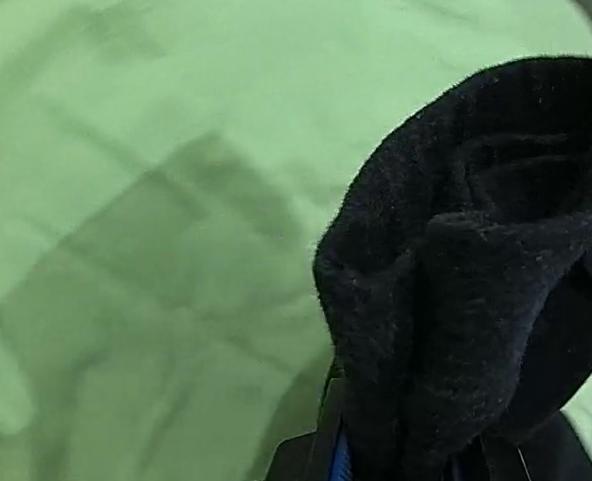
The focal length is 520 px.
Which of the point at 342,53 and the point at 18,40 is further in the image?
the point at 342,53

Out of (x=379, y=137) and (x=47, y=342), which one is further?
(x=379, y=137)

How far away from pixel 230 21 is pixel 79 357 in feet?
0.48

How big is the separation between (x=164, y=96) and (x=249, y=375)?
0.375 feet

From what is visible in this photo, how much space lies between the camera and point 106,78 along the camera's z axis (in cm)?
19.0

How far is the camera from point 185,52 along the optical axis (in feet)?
0.68

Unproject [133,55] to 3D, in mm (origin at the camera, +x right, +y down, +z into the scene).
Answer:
(-68, -73, 196)

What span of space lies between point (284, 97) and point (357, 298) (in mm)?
162

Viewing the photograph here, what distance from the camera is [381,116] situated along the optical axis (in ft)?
0.82

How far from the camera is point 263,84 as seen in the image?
223mm

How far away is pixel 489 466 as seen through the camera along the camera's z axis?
0.08 metres

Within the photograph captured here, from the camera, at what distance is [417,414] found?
8.8cm

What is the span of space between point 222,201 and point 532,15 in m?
0.25

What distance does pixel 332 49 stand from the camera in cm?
23.8

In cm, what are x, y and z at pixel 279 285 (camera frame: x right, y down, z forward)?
(-0.7, 1.8, 21.4)

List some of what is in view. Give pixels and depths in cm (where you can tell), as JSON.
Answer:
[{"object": "green bed sheet", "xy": [30, 117], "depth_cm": 17.3}, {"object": "dark navy folded pants", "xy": [481, 244]}]

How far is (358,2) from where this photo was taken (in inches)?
9.52
